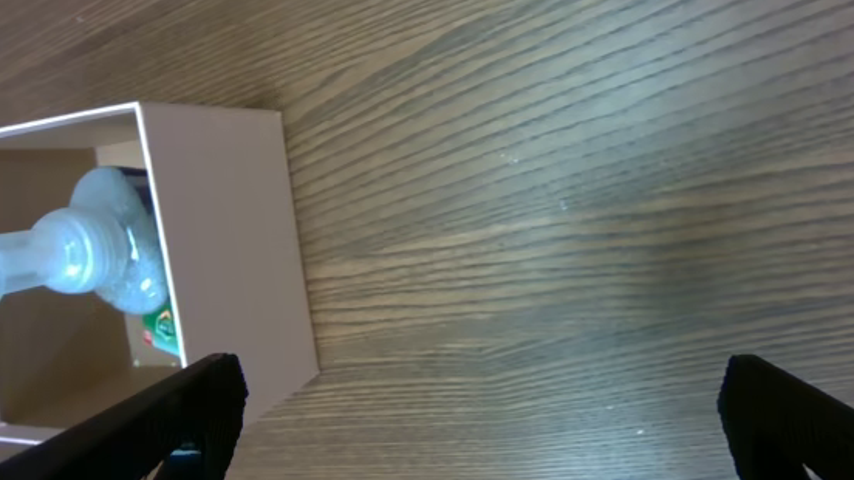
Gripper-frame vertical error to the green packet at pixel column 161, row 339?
16.7 centimeters down
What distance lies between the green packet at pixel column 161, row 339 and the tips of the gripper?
35.0 centimeters
